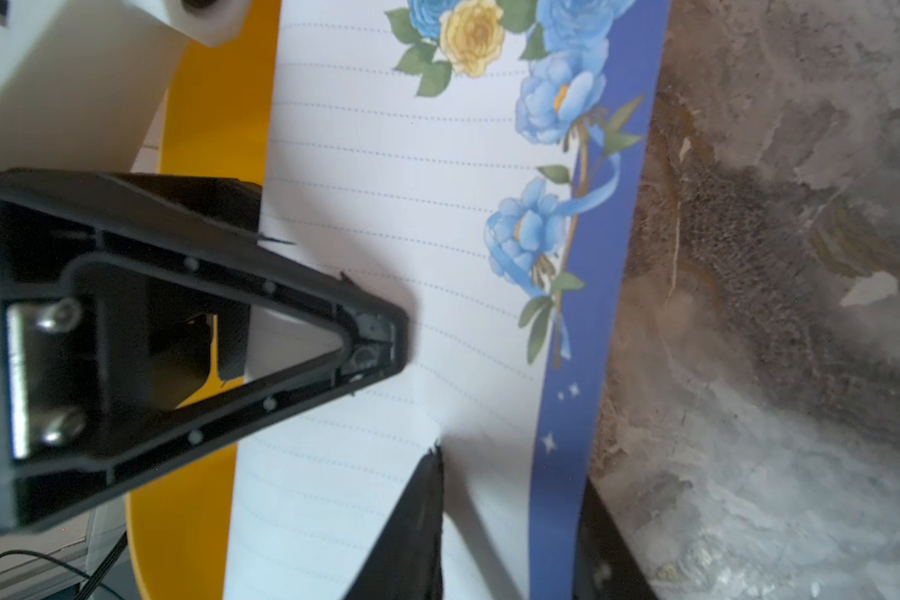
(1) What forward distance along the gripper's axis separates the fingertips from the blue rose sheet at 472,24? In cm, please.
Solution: 4
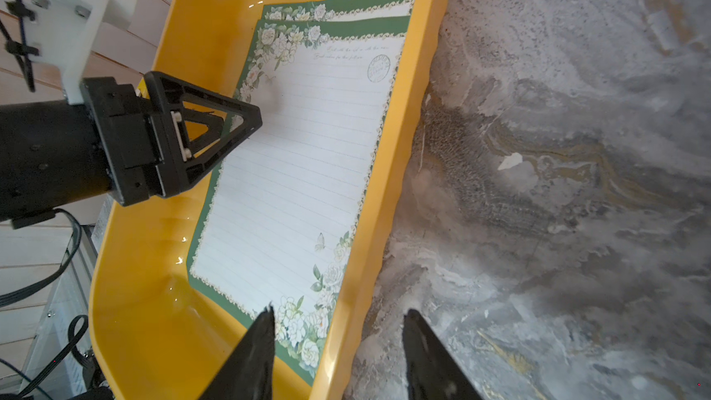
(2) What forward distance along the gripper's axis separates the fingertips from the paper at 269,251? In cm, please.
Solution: 11
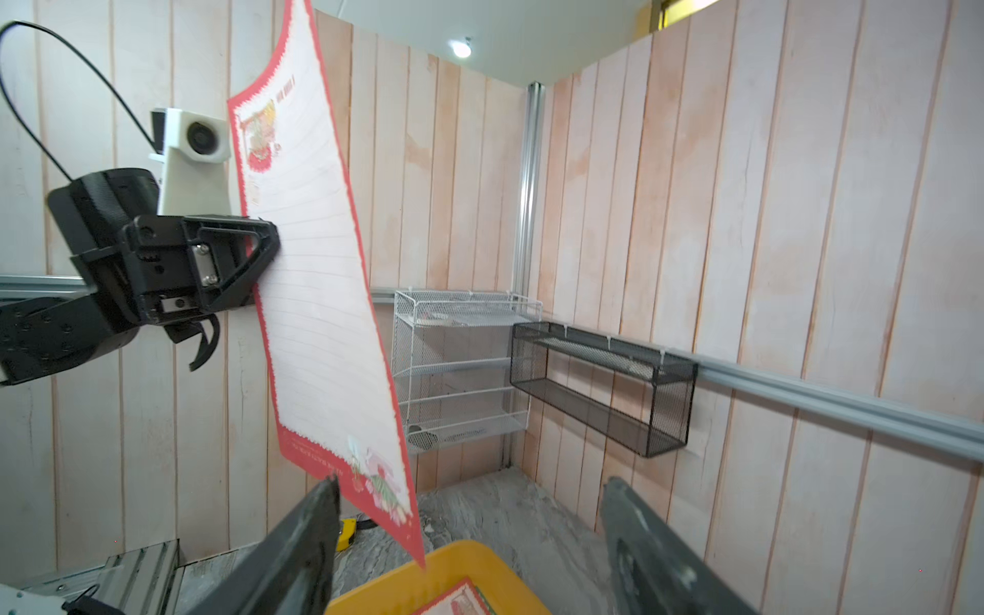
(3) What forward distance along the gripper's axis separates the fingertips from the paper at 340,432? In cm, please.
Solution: 10
